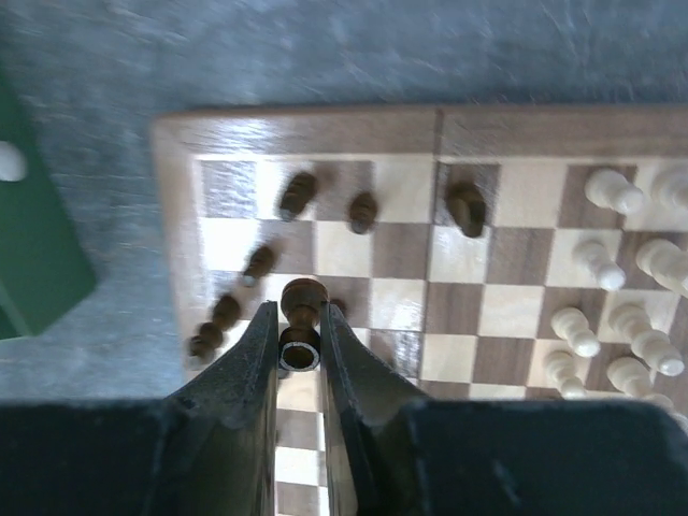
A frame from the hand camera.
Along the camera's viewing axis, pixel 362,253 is 0.243 meters out.
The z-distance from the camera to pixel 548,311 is 0.246 meters.
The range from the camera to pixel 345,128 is 0.221 meters.
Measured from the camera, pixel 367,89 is 0.238 meters away.
